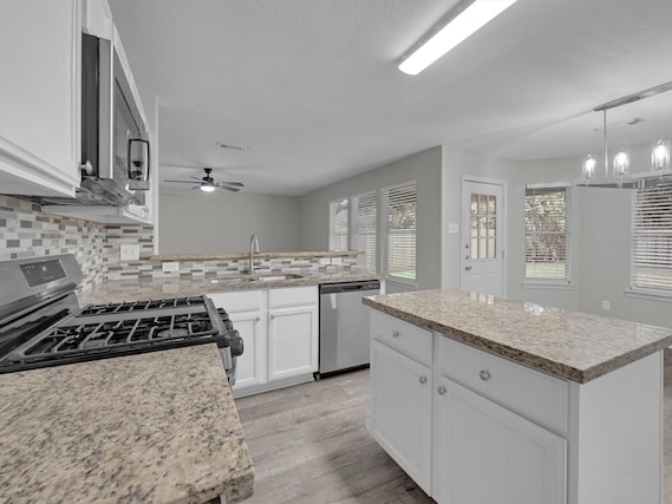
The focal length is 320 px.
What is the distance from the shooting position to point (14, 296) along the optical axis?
3.35 ft

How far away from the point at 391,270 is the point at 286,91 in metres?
3.07

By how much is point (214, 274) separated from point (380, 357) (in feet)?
5.76

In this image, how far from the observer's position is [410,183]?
4303 millimetres

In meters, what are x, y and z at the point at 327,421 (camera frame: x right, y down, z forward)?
(-0.05, 1.13, 2.11)

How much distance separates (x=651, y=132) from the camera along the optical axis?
3298 millimetres

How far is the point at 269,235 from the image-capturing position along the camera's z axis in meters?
8.01

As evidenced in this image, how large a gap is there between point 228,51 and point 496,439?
238 cm

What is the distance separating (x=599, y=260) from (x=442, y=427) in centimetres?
419

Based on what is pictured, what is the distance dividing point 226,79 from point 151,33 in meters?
0.57

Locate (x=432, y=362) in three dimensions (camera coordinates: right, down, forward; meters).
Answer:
(0.40, 0.46, 1.31)

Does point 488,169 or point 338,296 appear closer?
point 338,296

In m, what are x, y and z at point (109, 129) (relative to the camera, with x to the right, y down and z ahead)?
(-0.61, -0.33, 0.88)

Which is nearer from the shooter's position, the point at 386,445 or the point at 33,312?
the point at 33,312

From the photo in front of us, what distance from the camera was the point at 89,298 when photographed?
177 cm

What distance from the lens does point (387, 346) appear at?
1.60 meters

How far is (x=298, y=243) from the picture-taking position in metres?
8.29

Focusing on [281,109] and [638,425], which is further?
[281,109]

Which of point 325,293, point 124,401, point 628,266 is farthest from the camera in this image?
point 628,266

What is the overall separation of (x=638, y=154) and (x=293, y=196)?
21.4 feet

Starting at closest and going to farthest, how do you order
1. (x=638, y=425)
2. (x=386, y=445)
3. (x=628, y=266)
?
(x=638, y=425)
(x=386, y=445)
(x=628, y=266)

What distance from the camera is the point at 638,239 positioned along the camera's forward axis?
148 inches

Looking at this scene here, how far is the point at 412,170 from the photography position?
4.26m
